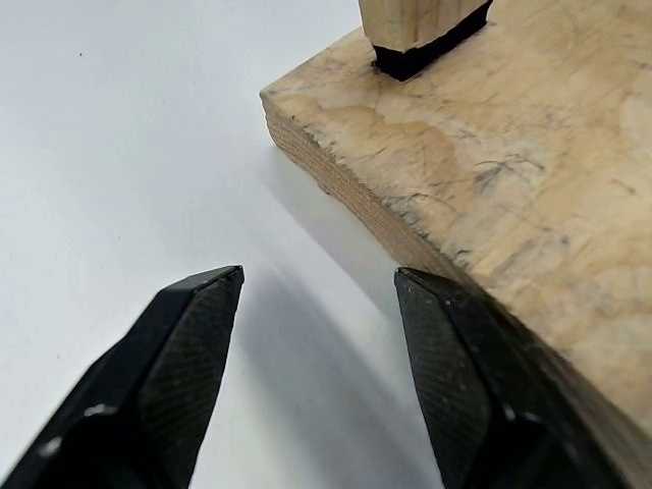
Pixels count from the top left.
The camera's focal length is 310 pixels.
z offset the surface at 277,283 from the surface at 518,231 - 1.5 inches
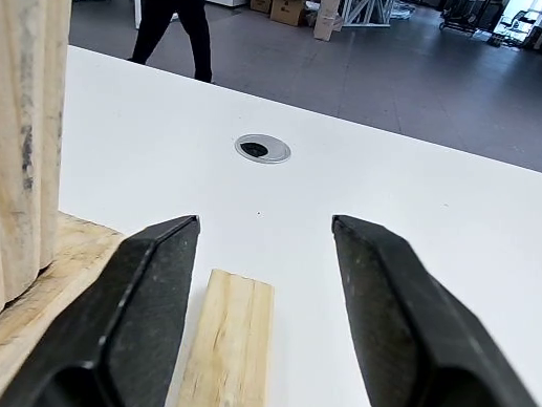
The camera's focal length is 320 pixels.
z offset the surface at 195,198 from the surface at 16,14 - 6.7 inches
